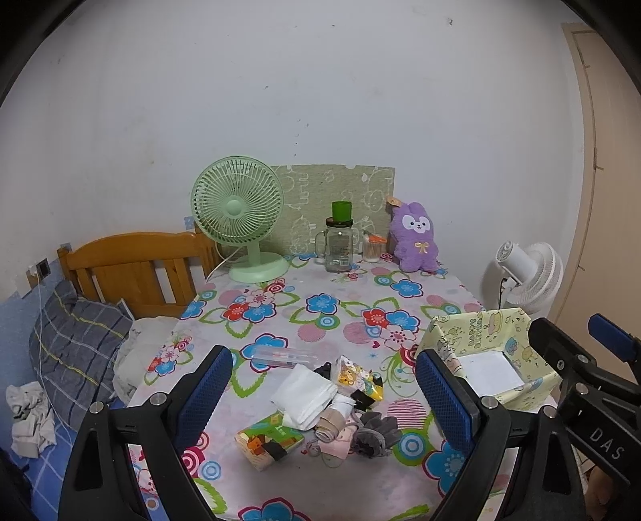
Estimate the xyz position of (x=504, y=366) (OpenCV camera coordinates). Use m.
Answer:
(0.316, 0.151, 0.325)

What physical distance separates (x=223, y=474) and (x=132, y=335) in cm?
65.6

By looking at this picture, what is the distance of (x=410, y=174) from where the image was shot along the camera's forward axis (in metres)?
0.684

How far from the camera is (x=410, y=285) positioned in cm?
60.6

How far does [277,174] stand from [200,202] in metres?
0.274

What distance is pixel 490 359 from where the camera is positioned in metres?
0.345

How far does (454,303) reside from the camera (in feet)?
1.720

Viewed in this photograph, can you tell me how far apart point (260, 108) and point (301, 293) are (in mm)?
544

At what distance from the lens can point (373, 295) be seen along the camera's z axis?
22.26 inches

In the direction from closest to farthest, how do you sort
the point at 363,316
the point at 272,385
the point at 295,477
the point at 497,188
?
the point at 295,477, the point at 272,385, the point at 363,316, the point at 497,188

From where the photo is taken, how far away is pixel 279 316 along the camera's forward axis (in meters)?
0.496

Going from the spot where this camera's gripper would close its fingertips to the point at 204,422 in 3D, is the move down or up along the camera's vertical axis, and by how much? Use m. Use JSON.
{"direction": "down", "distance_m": 0.021}

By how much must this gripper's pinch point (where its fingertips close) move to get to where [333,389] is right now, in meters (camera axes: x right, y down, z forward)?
(0.012, 0.094, 0.141)

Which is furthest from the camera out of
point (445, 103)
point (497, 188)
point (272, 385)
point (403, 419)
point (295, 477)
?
point (497, 188)

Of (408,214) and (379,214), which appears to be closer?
(408,214)

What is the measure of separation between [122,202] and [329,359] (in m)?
0.893

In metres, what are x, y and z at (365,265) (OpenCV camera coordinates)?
(0.123, -0.044, 0.713)

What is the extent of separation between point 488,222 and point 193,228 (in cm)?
104.7

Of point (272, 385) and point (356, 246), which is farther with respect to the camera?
point (356, 246)

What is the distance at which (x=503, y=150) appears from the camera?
0.624 m

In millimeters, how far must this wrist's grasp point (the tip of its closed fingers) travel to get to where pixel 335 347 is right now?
298

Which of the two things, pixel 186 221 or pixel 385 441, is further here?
pixel 186 221

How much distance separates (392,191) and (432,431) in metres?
0.658

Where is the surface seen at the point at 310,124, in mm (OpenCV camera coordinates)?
(-36, -446, 607)

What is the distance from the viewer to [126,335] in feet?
2.208

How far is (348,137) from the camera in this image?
629mm

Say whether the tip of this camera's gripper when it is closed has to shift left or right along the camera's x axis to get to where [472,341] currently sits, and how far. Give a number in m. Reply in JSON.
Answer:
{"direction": "right", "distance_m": 0.242}
